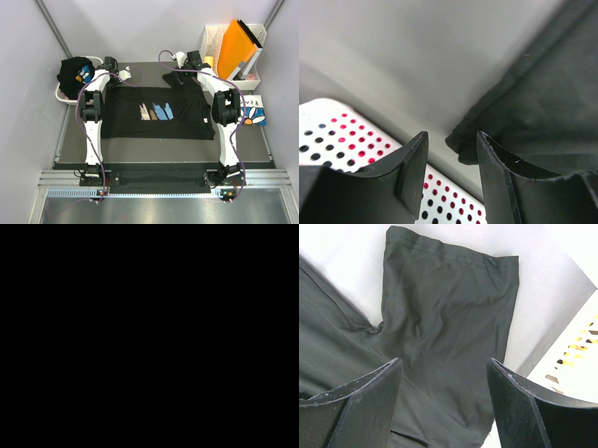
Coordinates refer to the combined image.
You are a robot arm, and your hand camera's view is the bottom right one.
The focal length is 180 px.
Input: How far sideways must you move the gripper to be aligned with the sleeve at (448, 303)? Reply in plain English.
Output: 0.4cm right to line up with the sleeve at (448, 303).
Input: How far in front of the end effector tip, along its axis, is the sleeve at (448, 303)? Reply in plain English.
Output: 8.8cm forward.
